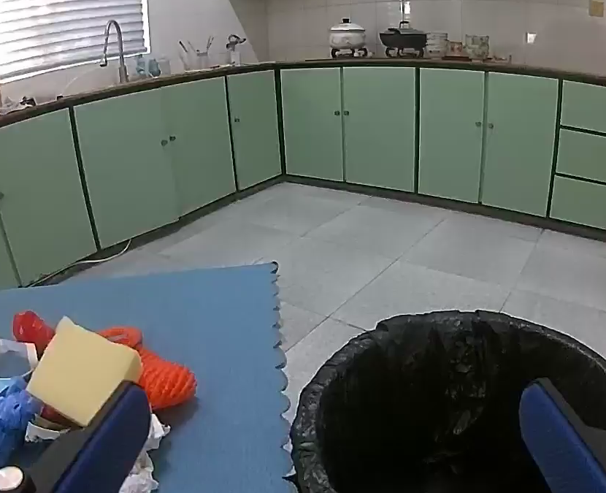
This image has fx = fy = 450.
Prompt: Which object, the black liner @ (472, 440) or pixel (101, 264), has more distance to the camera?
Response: Pixel (101, 264).

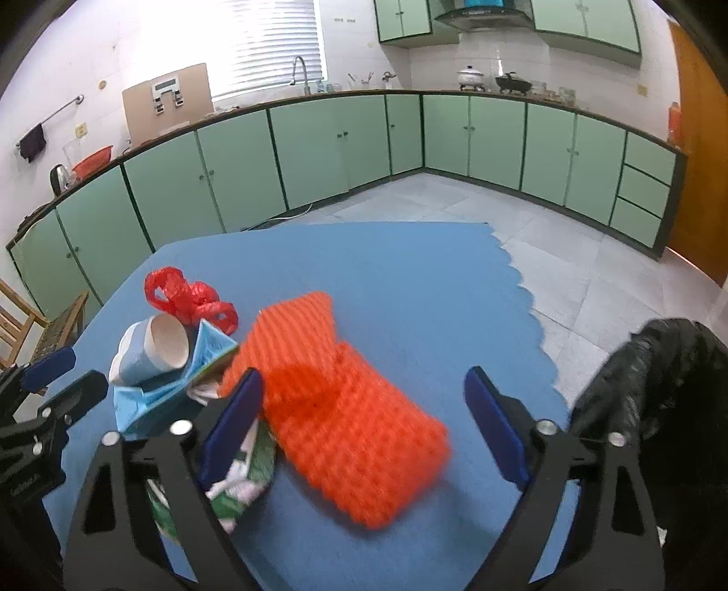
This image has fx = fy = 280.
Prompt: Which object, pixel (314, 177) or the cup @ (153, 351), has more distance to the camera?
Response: Pixel (314, 177).

